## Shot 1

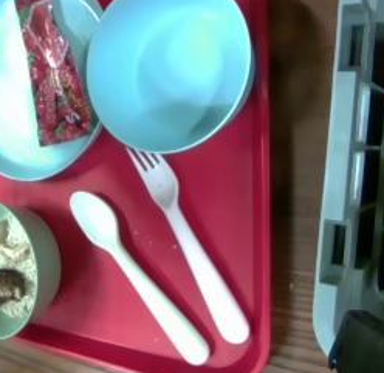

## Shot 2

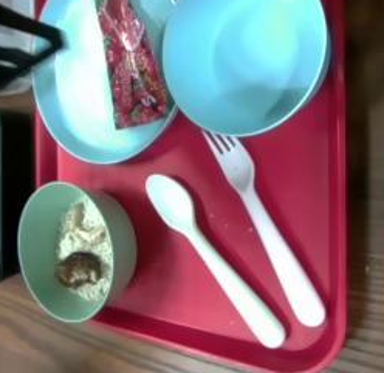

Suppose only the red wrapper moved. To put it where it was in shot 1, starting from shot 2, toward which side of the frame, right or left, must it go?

left

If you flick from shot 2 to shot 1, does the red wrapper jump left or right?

left

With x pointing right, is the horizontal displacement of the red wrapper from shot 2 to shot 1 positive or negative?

negative

